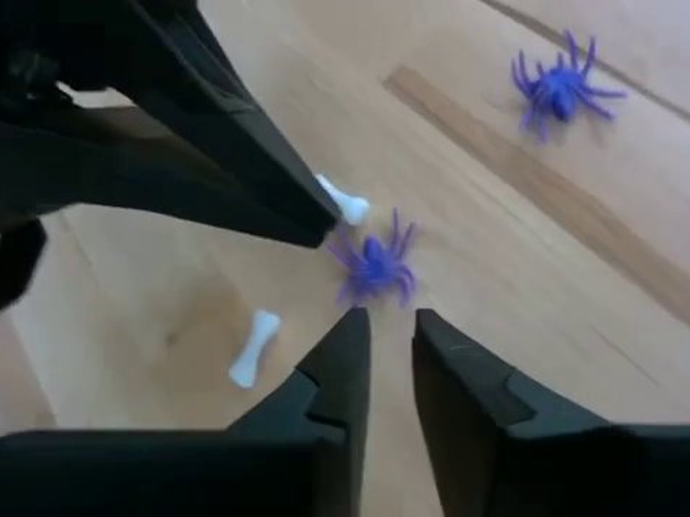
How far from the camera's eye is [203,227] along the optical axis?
178 mm

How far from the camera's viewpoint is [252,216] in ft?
0.367

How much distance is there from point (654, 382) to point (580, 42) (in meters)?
0.101

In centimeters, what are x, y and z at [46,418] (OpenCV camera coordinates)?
(-11.6, 6.3, 18.3)

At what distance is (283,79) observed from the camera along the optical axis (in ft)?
0.596

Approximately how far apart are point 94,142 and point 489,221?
0.105 m

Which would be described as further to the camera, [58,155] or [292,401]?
[58,155]

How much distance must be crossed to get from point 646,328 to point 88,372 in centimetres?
18.9

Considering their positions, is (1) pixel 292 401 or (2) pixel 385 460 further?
(2) pixel 385 460

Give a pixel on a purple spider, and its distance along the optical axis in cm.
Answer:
(374, 263), 14.7 cm

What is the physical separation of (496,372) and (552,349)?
0.190 ft

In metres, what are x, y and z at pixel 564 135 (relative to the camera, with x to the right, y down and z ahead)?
(0.065, -0.036, 0.135)

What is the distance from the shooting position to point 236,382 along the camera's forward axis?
0.510ft

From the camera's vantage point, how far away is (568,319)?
122mm

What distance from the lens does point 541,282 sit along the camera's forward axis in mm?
127

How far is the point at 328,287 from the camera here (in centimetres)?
15.1

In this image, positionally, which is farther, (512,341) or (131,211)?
(131,211)

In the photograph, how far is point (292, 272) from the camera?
0.158 metres

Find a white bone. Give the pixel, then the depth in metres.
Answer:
(252, 349), 0.154 metres
